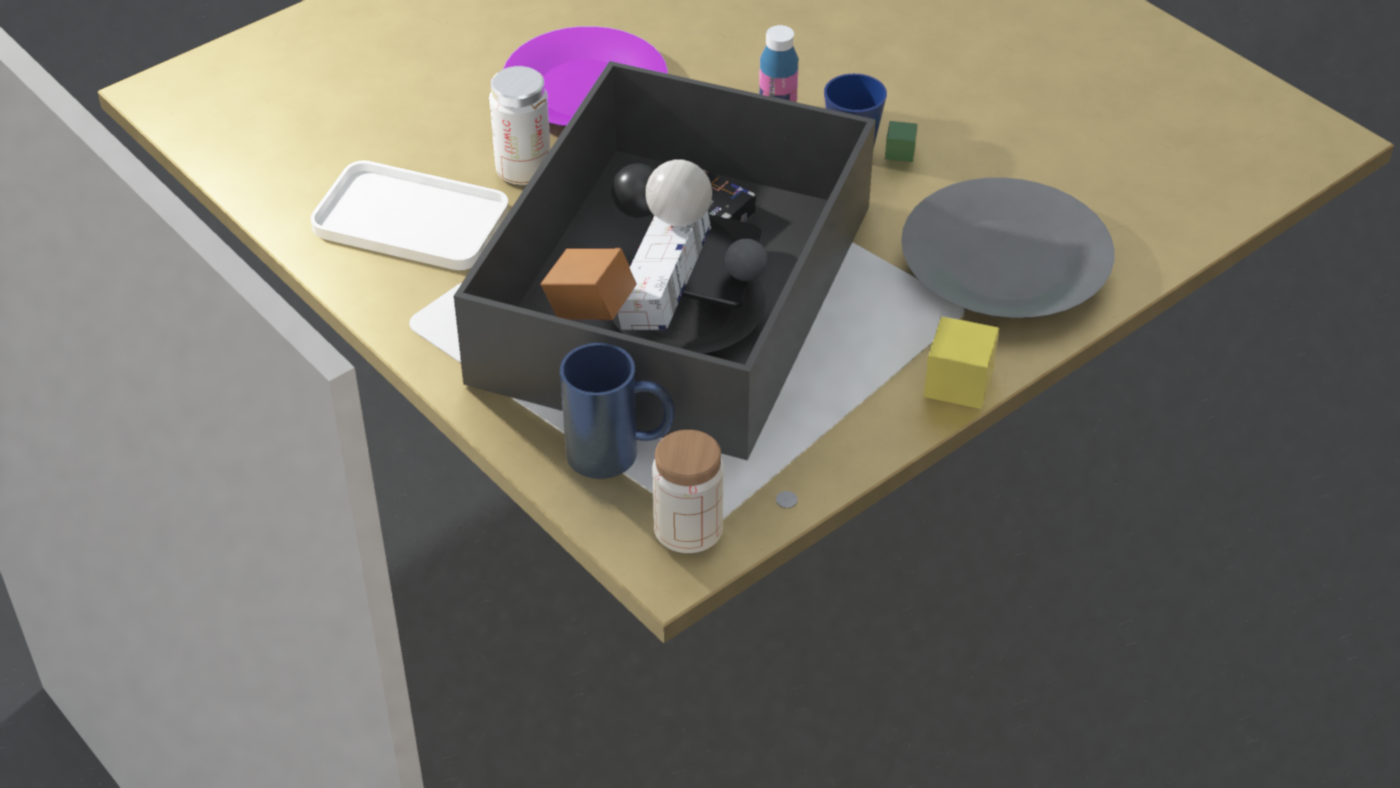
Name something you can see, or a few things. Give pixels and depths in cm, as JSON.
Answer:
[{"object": "plate", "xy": [1008, 247], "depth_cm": 223.2}, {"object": "jar", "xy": [519, 123], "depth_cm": 224.4}]

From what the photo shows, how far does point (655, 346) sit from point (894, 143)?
1.663 ft

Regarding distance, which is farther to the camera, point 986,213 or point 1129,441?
point 1129,441

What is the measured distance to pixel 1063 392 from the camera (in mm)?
3364

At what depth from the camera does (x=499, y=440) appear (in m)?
2.04

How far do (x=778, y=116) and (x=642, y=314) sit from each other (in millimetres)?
318

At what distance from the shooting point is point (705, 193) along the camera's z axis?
2101 mm

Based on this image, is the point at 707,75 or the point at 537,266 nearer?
the point at 537,266

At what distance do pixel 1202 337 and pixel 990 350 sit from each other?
59.56 inches

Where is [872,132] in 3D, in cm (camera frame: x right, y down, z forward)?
(18.1, -27.4, 219.6)

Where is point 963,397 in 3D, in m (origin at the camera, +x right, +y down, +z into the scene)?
(0.259, 0.003, 2.064)

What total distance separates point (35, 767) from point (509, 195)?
1150mm

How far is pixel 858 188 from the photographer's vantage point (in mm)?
2199

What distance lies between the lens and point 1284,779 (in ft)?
9.33

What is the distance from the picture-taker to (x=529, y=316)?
198.5 cm

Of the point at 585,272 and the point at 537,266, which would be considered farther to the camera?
the point at 537,266

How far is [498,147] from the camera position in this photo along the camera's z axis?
2281 millimetres

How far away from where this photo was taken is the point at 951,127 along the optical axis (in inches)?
93.85
